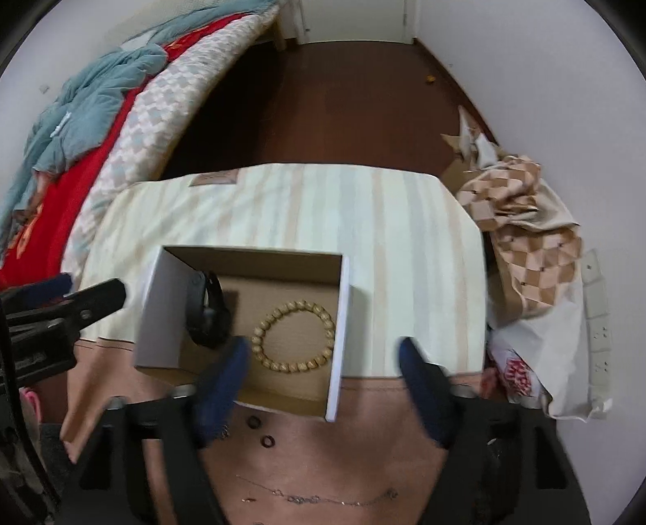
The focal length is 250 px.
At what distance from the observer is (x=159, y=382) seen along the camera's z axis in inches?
8.72

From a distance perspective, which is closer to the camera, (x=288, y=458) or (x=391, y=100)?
(x=288, y=458)

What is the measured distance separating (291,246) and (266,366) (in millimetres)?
127

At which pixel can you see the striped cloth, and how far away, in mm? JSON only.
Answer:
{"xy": [324, 209], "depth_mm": 281}

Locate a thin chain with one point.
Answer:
(316, 499)

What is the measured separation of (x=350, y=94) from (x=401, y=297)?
1223 millimetres

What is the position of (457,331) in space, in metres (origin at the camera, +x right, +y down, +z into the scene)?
(0.133, 0.067, 0.217)

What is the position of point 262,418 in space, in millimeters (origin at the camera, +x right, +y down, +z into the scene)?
(-58, 148, 204)

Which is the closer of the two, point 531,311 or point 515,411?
point 515,411

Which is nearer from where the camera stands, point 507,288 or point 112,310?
point 112,310

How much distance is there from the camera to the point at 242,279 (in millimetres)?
258

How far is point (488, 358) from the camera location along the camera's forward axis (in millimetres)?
553

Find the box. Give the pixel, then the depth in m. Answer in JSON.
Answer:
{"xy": [246, 324], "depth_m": 0.240}

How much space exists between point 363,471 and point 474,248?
254 mm

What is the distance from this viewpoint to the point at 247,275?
25.0 centimetres

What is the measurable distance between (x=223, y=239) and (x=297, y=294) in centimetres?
11.3

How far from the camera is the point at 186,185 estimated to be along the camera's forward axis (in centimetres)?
31.8

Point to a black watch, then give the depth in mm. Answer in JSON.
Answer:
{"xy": [207, 320], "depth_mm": 210}

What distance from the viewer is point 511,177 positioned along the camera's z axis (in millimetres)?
441

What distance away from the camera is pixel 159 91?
463 mm

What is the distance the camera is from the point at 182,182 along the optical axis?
1.073 ft
